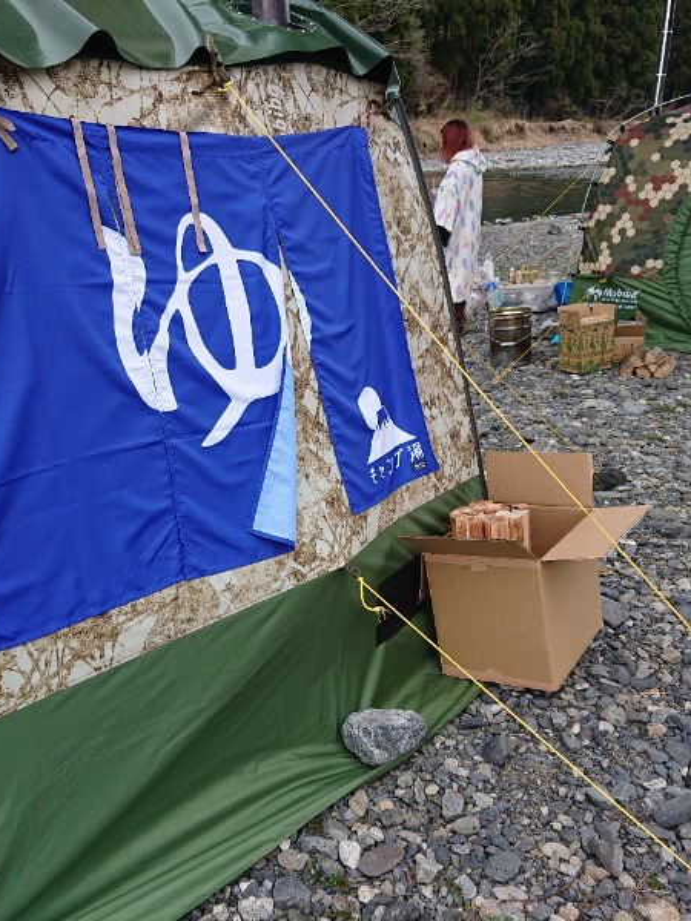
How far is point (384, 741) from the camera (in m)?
3.703
